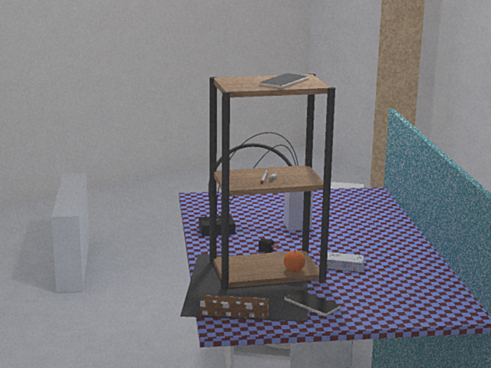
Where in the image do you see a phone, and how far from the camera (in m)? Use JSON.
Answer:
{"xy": [283, 80], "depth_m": 2.404}

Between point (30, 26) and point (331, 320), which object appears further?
point (30, 26)

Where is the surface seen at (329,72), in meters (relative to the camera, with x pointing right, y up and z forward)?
(0.610, 0.811, 6.312)

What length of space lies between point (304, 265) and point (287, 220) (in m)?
0.385

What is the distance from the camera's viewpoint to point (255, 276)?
2.530m

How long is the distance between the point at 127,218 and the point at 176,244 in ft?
1.624

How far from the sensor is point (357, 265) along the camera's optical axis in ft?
8.553

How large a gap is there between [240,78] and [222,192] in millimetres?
336

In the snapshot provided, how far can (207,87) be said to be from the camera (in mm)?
6011

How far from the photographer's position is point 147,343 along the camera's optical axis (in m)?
3.799

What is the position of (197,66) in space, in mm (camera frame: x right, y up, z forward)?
(-326, 802, 5917)

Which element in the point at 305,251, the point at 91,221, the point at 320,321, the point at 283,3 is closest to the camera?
the point at 320,321

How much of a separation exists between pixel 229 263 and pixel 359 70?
368.2 centimetres

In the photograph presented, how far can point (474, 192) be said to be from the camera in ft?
8.017

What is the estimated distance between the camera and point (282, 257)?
8.735 feet

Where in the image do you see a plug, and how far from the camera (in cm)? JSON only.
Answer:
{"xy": [267, 245], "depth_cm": 273.1}

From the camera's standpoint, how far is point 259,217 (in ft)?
9.942

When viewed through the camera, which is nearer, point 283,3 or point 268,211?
point 268,211

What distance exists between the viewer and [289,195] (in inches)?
113.04
